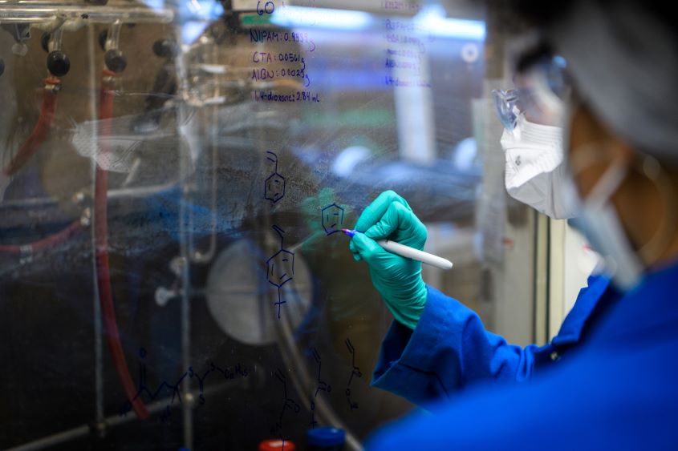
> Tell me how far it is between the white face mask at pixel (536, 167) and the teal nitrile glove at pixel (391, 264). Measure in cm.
Just about 20.7 centimeters.
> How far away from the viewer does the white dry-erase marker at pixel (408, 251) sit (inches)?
Maybe 48.7 inches.
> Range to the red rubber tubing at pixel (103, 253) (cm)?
It's 139.6 centimeters away.
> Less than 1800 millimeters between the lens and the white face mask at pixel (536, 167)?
Yes.
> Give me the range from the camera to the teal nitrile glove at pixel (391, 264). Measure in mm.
Estimated at 1238 millimeters.
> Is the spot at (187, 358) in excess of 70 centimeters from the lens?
Yes.
